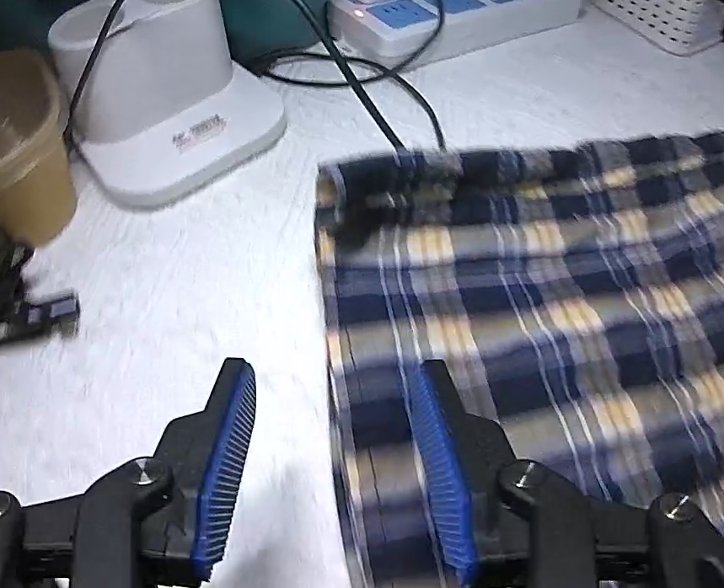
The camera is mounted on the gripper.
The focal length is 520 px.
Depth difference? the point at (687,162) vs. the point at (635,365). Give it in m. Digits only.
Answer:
0.048
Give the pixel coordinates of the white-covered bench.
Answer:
(170,294)
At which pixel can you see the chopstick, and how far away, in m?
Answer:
No chopstick in view.
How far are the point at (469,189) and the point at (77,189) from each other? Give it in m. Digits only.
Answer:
0.191
